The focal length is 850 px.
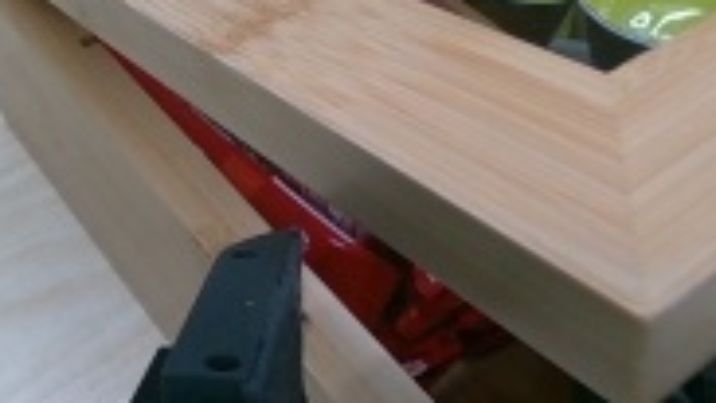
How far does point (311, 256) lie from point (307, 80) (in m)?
0.069

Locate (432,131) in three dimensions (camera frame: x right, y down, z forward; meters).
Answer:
(0.007, -0.007, 0.084)

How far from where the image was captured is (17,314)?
22.7cm

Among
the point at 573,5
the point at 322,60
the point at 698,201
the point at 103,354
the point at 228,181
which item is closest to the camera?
the point at 698,201

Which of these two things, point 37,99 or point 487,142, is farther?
point 37,99

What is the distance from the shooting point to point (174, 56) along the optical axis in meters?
0.113

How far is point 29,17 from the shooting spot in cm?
19.2

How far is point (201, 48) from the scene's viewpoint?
102 millimetres

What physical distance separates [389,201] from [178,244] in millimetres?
85

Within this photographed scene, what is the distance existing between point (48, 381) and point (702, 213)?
0.604ft

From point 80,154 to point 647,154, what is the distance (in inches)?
6.03

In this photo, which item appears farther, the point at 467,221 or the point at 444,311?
the point at 444,311

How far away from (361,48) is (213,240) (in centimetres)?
5.5

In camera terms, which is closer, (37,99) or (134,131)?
(134,131)

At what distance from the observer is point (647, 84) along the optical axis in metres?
0.085

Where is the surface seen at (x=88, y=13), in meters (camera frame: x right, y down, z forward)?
(-0.046, -0.032, 0.148)

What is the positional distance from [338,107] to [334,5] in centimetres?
2.2

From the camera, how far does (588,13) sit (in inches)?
7.34

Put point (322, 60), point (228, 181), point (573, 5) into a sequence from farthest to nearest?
point (573, 5) → point (228, 181) → point (322, 60)

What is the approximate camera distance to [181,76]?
0.375 ft

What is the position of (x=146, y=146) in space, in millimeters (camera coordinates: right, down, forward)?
(-40, -10, 162)

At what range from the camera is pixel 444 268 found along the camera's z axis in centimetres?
8.1

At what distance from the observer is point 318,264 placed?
15.7 centimetres
